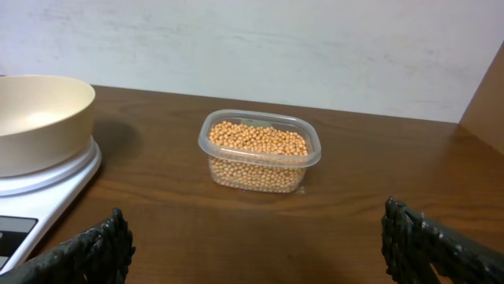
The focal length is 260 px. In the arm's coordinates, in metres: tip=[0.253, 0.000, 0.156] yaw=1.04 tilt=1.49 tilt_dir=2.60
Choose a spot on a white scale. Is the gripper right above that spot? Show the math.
White scale: at (39, 193)
Going straight down, the gripper lands: below the image
Error right in the image ≈ -0.217 m
Error up in the image ≈ 0.144 m
Image right, in the arm's axes = (cos(yaw), sin(yaw)) = (cos(1.04), sin(1.04)) = (0.506, 0.862)
Image up, in the arm's axes = (-sin(yaw), cos(yaw)) = (-0.862, 0.506)
Move = error right · image right + error up · image up = -0.217 · (0.506, 0.862) + 0.144 · (-0.862, 0.506) = (-0.234, -0.114) m
New position = tip + move = (0.253, 0.000) + (-0.234, -0.114) = (0.019, -0.114) m
Distance to move = √((-0.234)² + (-0.114)²) = 0.260 m
Lined up (within 0.02 m)? 0.260 ≥ 0.02, so no
